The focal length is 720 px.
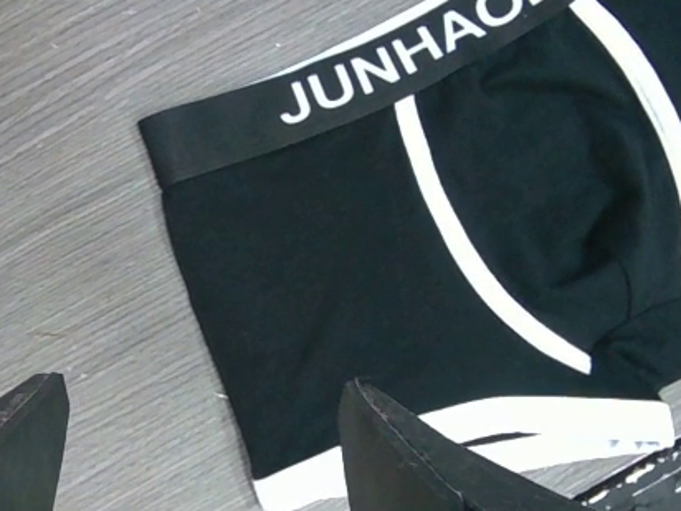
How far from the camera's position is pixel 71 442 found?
0.295m

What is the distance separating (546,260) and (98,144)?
0.207 m

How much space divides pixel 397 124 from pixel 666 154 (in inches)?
4.93

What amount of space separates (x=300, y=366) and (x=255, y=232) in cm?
6.3

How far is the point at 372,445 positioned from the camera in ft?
0.384

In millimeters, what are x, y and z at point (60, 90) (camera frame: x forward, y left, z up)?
(295, 120, 71)

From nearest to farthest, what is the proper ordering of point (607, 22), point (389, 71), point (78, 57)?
point (78, 57) → point (389, 71) → point (607, 22)

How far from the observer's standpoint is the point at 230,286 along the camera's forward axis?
0.311 metres

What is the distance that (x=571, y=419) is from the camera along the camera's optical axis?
34.2 centimetres

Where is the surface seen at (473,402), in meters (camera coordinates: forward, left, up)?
(0.338, -0.059, -0.068)

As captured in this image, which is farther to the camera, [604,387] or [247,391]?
[604,387]

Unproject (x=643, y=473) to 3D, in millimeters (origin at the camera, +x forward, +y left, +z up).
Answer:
(368, -144, -106)

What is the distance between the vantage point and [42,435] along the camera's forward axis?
0.385 ft

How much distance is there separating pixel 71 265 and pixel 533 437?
225mm

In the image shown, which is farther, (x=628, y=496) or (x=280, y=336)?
(x=628, y=496)

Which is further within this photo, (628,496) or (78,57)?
(628,496)

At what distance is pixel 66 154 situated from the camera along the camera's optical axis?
29.5 centimetres

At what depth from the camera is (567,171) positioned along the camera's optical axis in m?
0.350

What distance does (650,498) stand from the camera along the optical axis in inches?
14.51

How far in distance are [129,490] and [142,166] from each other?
0.472 feet

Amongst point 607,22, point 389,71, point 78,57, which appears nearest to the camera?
point 78,57

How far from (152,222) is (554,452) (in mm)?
214

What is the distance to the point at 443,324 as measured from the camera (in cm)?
33.5
